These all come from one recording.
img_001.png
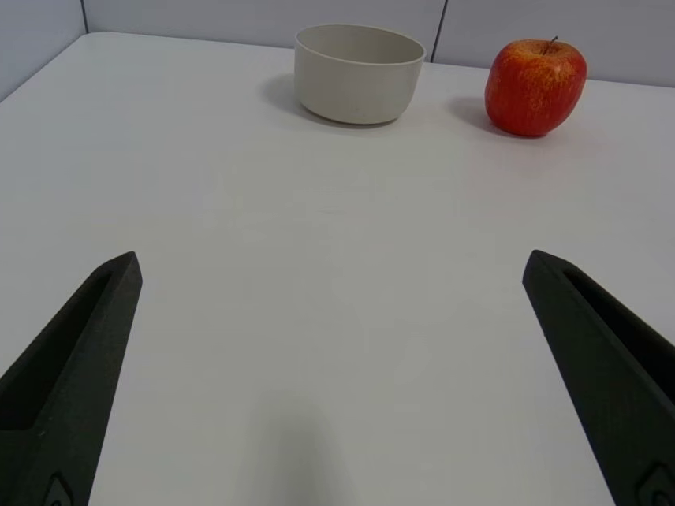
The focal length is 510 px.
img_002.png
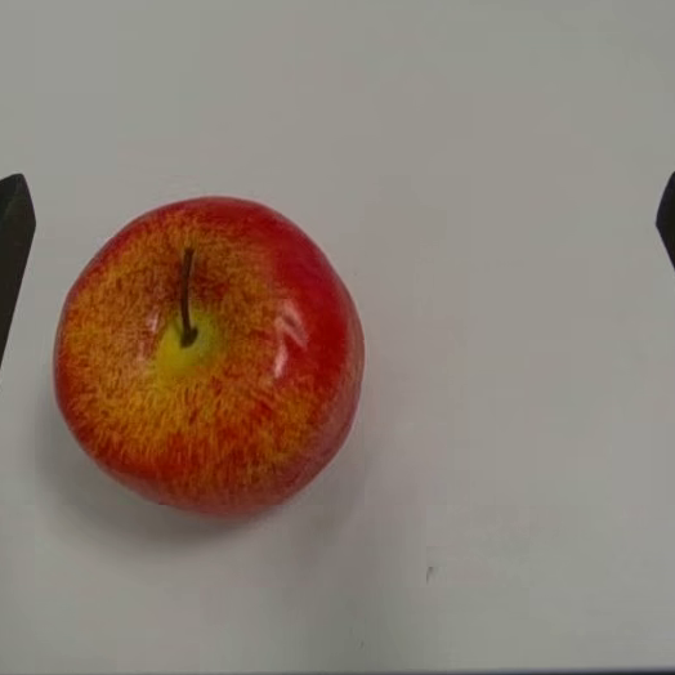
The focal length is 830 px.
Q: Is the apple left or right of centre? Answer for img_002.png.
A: left
